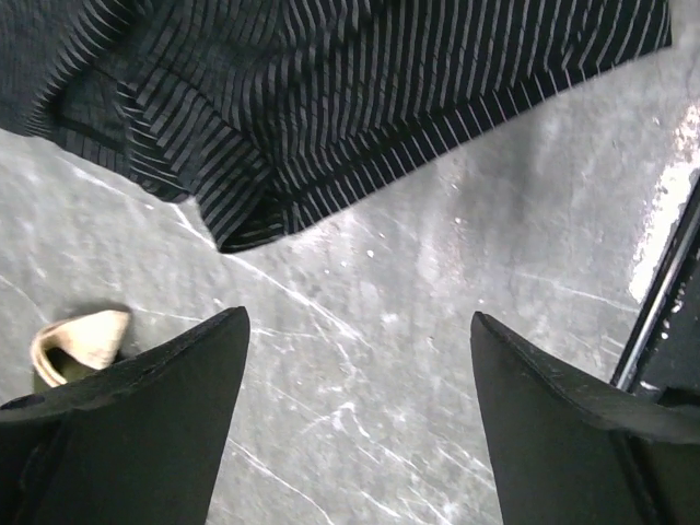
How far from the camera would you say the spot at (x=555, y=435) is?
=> That's 7.7 cm.
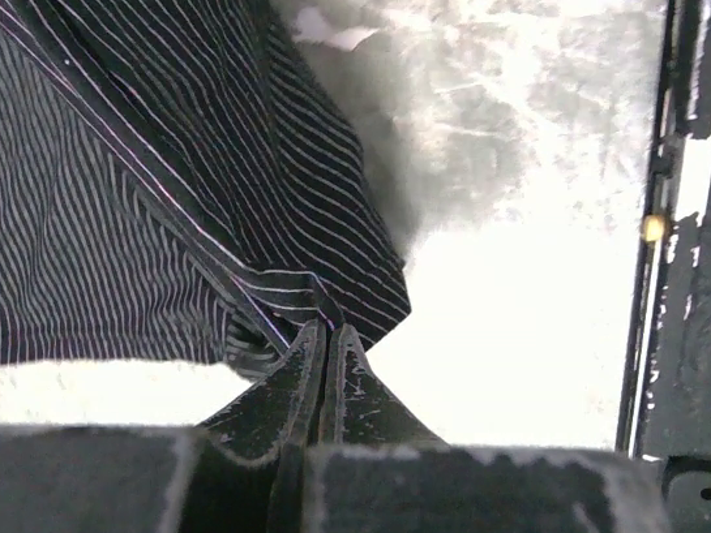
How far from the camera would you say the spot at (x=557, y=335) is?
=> That's 23.7 cm.
